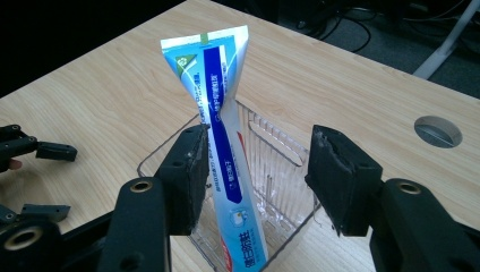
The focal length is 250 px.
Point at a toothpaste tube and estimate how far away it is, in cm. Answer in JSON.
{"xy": [204, 56], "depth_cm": 15.6}
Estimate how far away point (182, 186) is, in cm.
7.6
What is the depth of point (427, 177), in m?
0.261
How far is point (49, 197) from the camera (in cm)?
28.6
